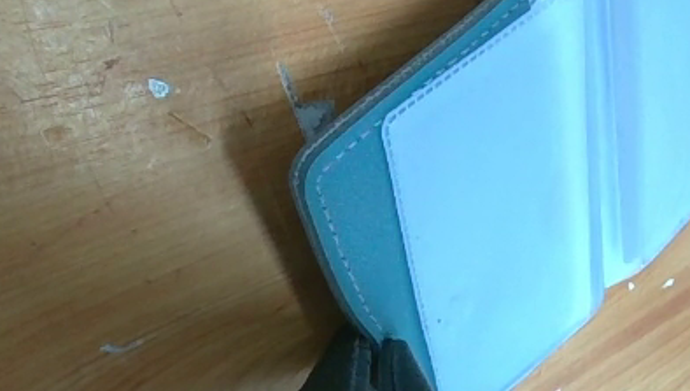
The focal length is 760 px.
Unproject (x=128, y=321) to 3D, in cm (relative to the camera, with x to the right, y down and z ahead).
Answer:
(-3.3, 1.9, 11.6)

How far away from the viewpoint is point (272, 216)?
128 millimetres

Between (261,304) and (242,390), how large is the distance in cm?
1.7

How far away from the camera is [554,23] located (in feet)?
0.471

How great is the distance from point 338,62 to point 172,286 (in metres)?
0.045

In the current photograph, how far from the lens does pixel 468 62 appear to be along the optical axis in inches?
5.15

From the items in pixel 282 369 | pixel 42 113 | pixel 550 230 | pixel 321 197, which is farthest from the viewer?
pixel 550 230

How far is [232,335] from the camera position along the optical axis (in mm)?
131

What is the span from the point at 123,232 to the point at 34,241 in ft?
0.042

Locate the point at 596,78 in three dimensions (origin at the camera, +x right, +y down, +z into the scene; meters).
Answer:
(0.053, -0.025, 0.159)

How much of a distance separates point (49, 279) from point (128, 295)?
0.49 inches

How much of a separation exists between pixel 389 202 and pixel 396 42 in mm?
28

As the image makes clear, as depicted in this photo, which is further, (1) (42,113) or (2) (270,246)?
(2) (270,246)

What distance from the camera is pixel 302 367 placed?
0.473 ft

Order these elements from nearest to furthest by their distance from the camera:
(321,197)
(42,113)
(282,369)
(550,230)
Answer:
(42,113), (321,197), (282,369), (550,230)

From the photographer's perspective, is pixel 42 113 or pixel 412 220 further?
pixel 412 220

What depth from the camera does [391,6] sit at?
0.131m

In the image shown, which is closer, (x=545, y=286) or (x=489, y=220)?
(x=489, y=220)

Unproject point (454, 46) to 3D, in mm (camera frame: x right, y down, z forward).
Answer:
(18, -25, 128)

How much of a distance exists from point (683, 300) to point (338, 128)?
188mm

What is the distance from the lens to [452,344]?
15.5 cm

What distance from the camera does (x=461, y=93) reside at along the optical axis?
13.2cm

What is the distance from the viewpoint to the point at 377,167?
0.125 meters
